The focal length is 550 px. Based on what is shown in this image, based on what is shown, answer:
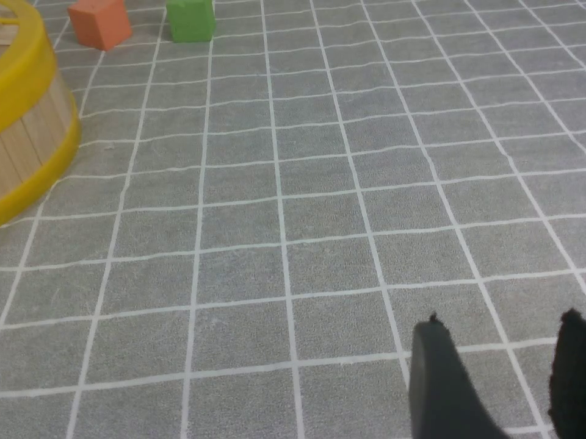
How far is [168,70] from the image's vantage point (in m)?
0.48

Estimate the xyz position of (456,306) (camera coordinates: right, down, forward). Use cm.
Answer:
(8.1, 4.4, 27.8)

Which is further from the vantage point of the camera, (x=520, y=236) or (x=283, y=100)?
(x=283, y=100)

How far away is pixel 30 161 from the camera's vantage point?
0.34 m

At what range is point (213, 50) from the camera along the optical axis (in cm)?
50.1

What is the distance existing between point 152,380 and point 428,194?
0.19 metres

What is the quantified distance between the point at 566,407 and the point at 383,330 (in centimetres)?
15.5

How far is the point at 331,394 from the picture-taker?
24.6 cm

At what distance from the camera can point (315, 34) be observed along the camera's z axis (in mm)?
513

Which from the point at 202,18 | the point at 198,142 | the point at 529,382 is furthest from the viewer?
the point at 202,18

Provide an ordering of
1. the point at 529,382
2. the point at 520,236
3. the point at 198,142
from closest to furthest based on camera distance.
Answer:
the point at 529,382
the point at 520,236
the point at 198,142

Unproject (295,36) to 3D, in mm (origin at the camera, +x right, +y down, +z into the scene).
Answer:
(2, -168, 511)

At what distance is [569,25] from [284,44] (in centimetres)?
24.9

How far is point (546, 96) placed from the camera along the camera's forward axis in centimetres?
41.3

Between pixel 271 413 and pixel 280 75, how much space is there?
0.30m

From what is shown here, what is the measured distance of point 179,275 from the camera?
304 mm

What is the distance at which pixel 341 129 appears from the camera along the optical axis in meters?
0.40

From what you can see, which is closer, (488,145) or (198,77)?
(488,145)

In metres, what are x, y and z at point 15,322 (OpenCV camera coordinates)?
(-0.145, 0.054, 0.285)

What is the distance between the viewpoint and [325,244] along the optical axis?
12.39 inches

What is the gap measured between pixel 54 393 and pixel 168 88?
0.908ft

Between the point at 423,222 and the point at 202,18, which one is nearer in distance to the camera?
the point at 423,222

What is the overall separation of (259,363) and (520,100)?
282mm
